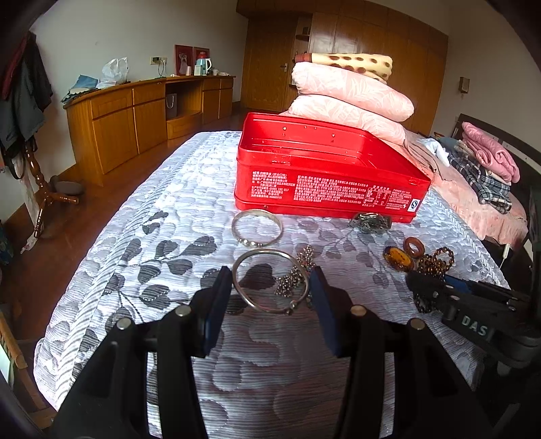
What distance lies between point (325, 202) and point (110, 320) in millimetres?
227

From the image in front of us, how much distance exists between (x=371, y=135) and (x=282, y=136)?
182mm

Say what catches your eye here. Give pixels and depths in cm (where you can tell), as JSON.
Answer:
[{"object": "wooden cabinet", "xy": [135, 114], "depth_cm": 118.1}, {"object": "red tin box", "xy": [324, 169], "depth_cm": 19.3}, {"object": "silver bead chain", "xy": [295, 272]}, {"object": "silver bangle", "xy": [270, 283]}]

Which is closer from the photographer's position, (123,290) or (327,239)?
(123,290)

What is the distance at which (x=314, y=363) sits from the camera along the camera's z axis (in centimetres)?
10.7

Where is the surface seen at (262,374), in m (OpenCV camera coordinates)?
(-0.005, 0.091, 0.099)

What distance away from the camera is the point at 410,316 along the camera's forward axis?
13.4 cm

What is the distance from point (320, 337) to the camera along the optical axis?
122mm

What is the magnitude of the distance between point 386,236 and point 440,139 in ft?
8.118

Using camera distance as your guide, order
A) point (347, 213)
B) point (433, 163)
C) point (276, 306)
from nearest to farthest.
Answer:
point (276, 306), point (347, 213), point (433, 163)

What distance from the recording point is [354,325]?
6.9 cm

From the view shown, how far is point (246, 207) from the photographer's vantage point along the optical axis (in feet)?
0.717

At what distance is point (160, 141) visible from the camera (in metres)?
1.574

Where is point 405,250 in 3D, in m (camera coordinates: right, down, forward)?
(0.151, 0.033, 0.197)

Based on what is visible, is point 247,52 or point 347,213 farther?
point 247,52

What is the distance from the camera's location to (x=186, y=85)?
1.800m

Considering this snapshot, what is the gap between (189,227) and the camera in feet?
0.627

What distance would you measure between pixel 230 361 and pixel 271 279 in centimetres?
7.2
